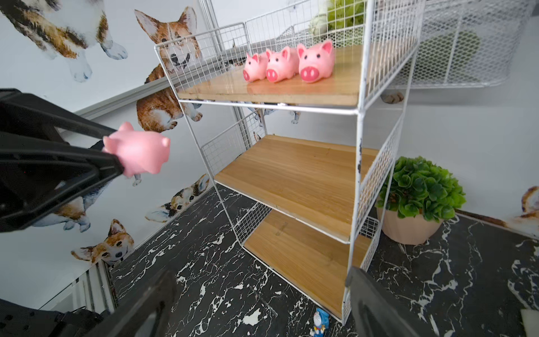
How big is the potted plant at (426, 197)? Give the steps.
Real size ≈ 17.6 cm
Edges: (417, 244), (434, 164)
Size in pixels = sqrt((434 - 417)^2 + (244 - 164)^2) = 82 px
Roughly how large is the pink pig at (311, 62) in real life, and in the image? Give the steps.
Real size ≈ 3.3 cm
Edges: (299, 64), (335, 59)
Size in pixels = sqrt((335 - 299)^2 + (64 - 59)^2) = 36 px
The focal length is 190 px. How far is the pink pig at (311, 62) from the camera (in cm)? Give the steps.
Distance = focal length * real size / size in pixels = 190 * 3.3 / 36 = 17.4 cm
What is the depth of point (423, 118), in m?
0.439
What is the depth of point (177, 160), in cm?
75.8
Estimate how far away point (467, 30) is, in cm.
26.7
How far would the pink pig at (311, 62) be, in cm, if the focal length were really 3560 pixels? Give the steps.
Distance = focal length * real size / size in pixels = 3560 * 3.3 / 36 = 326.3 cm
